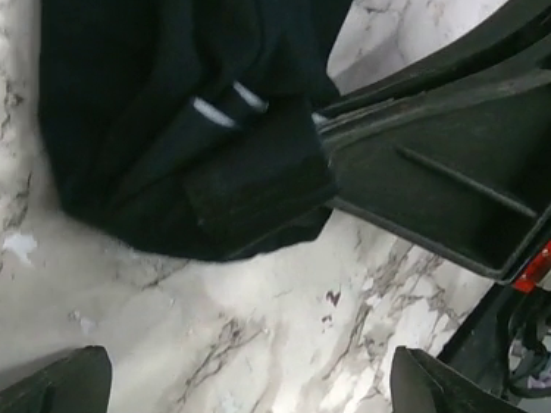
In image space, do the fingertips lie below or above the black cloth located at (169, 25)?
The fingertips appear below the black cloth located at (169, 25) in the shot.

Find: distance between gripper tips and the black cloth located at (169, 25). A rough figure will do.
The black cloth located at (169, 25) is 8cm away.

